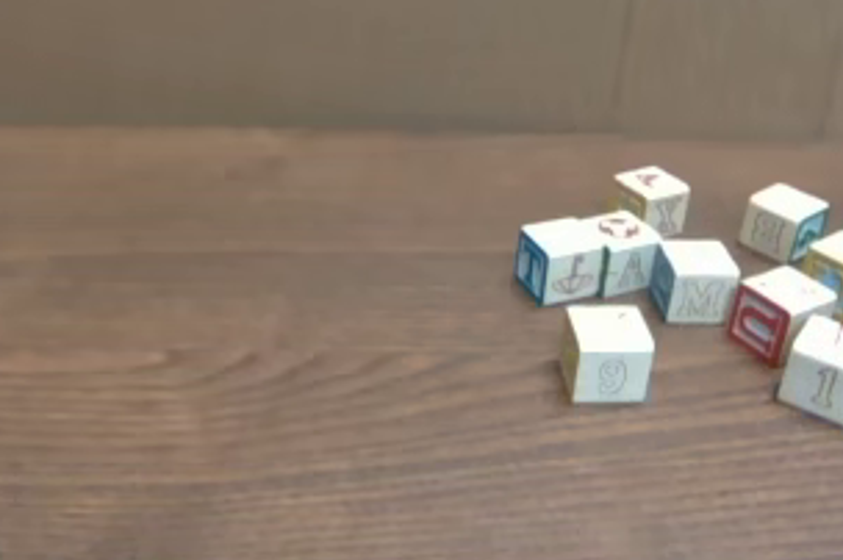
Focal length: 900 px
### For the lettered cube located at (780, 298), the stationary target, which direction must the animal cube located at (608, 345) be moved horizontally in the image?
right

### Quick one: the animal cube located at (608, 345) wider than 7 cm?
no

